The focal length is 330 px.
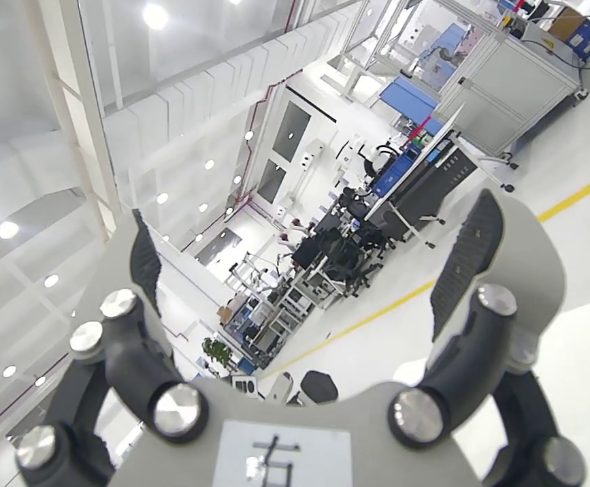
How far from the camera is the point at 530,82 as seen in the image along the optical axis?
241.6 centimetres

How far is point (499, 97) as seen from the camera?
8.587ft

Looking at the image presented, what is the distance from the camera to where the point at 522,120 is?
2649 millimetres

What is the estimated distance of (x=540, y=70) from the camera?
2322 millimetres

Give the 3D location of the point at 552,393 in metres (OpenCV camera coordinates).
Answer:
(0.328, 0.191, 0.435)

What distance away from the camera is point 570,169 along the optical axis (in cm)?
197.5

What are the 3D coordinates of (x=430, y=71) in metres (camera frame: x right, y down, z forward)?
(1.334, -1.662, 2.957)

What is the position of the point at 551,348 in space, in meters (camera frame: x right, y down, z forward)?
(0.363, 0.148, 0.479)

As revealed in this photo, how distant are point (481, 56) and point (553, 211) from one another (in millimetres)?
1446

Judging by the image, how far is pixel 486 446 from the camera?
482 mm

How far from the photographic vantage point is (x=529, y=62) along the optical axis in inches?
91.44

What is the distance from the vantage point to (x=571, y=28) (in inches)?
97.10

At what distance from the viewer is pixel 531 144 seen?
2.74 meters
